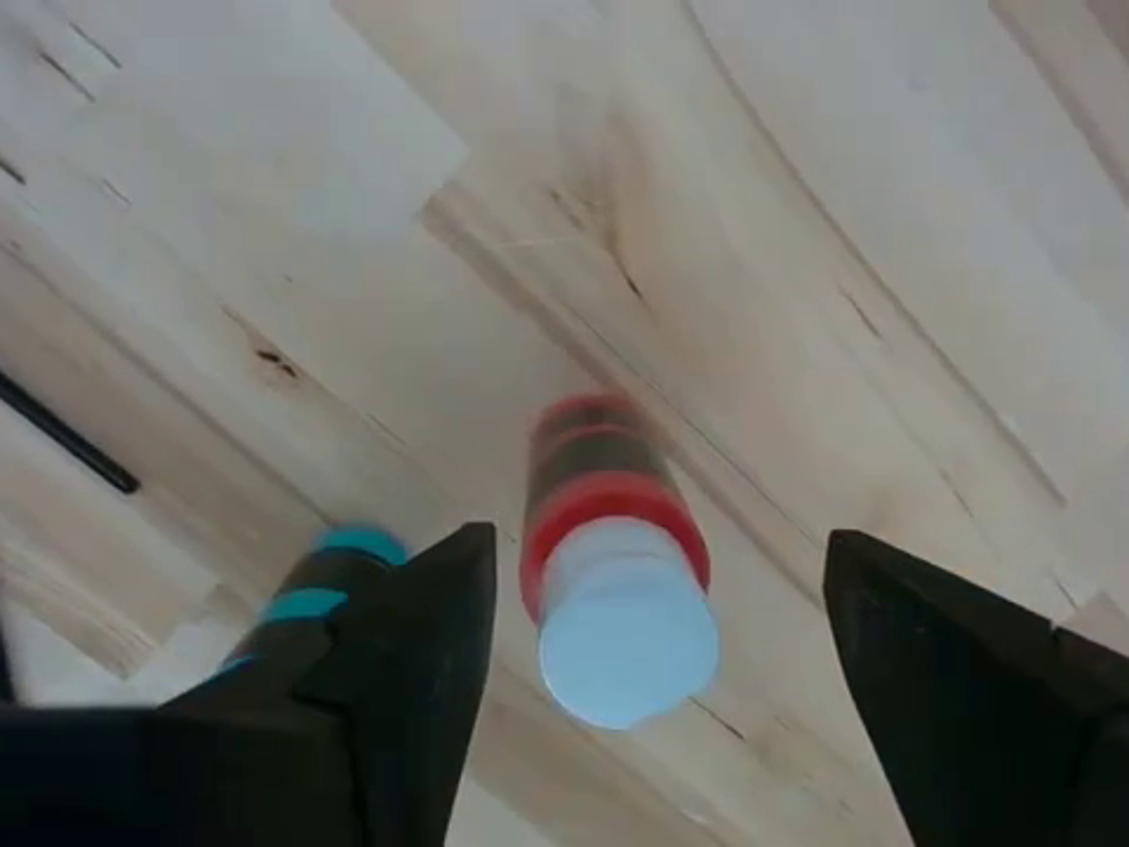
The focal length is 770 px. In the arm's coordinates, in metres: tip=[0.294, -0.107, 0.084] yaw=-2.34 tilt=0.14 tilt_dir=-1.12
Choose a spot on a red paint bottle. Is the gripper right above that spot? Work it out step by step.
Red paint bottle: at (612, 577)
Spot straight below the gripper: (658, 528)
Error right in the image ≈ -0.008 m
Error up in the image ≈ -0.002 m
Image right, in the arm's axes = (cos(yaw), sin(yaw)) = (cos(-2.34), sin(-2.34)) = (-0.696, -0.718)
Image up, in the arm's axes = (-sin(yaw), cos(yaw)) = (0.718, -0.696)
Move = error right × image right + error up × image up = -0.008 × (-0.696, -0.718) + (-0.002) × (0.718, -0.696) = (0.004, 0.007) m
New position = tip + move = (0.294, -0.107) + (0.004, 0.007) = (0.298, -0.100) m
Length of the move = √(0.004² + 0.007²) = 0.008 m
Lined up (within 0.02 m)? 0.008 < 0.02, so yes
